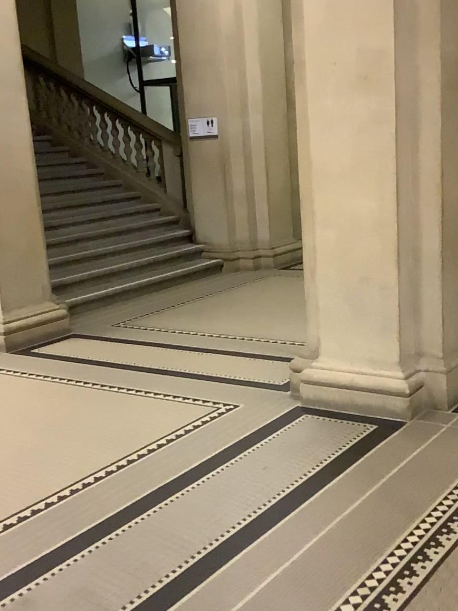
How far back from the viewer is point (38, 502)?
3886 mm

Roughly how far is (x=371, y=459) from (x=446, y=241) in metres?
1.35

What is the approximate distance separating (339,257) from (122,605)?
8.03 feet

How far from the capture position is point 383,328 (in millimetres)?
4723

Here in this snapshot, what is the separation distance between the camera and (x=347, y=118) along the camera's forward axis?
14.9ft

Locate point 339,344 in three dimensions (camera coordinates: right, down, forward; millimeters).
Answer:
(650, 228, 4906)

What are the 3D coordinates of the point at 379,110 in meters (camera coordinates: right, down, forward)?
(0.80, -1.03, 4.46)

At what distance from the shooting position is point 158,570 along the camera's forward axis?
3203mm

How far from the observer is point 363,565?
3.12 metres

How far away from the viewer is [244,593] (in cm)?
299

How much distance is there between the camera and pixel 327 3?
4.49 m

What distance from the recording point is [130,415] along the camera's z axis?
4967 millimetres

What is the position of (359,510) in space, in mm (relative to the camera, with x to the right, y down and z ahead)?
(561, 881, 3577)

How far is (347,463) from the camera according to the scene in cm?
407
